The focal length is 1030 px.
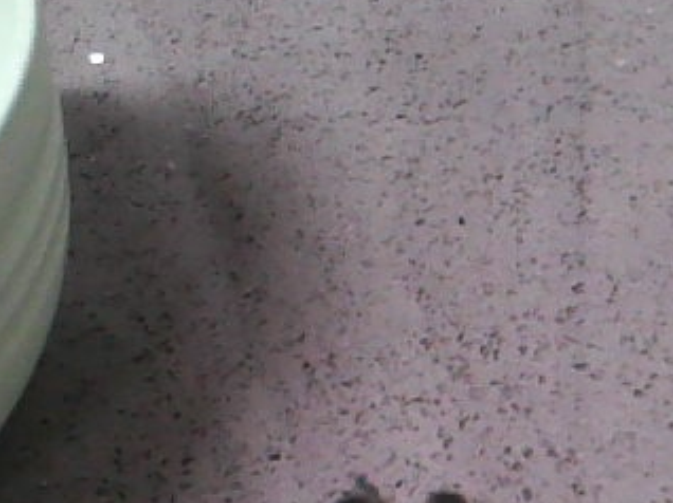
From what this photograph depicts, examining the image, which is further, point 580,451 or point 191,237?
point 191,237

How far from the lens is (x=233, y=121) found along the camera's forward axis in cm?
32.7

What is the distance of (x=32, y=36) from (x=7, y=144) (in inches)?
1.05

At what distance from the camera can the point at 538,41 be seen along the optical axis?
0.331 meters

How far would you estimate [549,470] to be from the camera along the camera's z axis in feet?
0.727

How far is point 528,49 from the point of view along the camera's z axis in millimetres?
328

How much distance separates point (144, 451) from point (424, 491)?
0.220ft

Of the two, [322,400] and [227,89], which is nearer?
[322,400]

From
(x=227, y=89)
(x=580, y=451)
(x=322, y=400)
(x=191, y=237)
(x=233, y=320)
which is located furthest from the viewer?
(x=227, y=89)

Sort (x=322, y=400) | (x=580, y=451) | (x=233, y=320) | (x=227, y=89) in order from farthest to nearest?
(x=227, y=89) > (x=233, y=320) > (x=322, y=400) > (x=580, y=451)

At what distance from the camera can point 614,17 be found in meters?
0.333

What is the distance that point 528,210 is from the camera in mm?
278

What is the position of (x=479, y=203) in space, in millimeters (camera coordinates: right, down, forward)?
(39, -13, 284)

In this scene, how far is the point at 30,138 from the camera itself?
18.8 cm

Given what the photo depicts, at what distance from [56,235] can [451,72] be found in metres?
0.158

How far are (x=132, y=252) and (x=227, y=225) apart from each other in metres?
0.027

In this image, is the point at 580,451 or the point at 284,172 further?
the point at 284,172

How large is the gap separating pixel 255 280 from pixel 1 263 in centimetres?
10.1

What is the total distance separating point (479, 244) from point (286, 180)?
63 millimetres

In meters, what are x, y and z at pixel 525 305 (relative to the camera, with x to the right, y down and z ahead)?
(0.047, 0.013, 0.255)

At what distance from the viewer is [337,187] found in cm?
29.8

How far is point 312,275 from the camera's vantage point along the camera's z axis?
0.901ft

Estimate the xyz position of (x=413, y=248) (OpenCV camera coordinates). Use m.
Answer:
(0.021, -0.001, 0.275)
